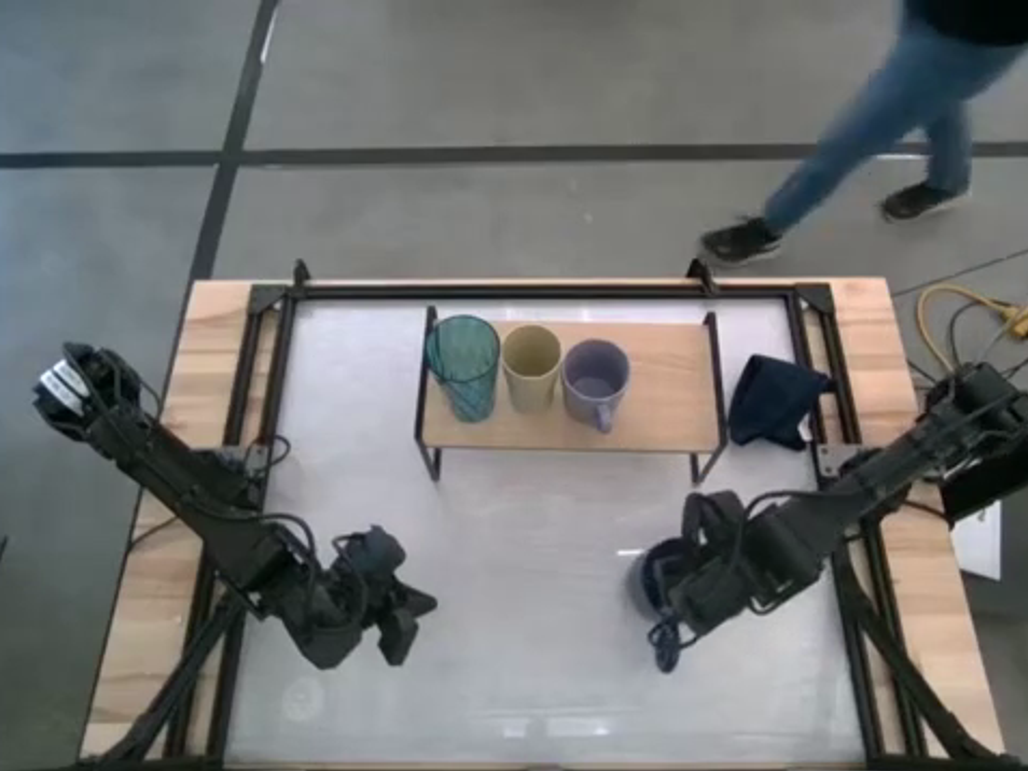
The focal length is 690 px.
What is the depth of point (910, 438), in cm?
63.9
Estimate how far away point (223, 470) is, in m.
0.90
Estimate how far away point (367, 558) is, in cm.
78.5
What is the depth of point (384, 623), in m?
0.76
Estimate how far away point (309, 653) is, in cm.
67.0
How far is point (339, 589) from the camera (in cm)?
76.5
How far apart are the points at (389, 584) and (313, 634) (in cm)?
17.1
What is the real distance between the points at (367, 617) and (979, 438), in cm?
65.4
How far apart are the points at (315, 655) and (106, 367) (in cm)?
36.0
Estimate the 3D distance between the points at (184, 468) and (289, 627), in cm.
19.1
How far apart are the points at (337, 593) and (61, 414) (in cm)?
33.3
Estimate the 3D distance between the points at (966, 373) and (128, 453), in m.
0.83
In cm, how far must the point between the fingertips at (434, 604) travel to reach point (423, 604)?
2.7
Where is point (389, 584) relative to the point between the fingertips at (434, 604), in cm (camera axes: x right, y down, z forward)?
-5.1, -3.4, -3.4
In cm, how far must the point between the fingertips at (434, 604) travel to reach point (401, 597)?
7.6
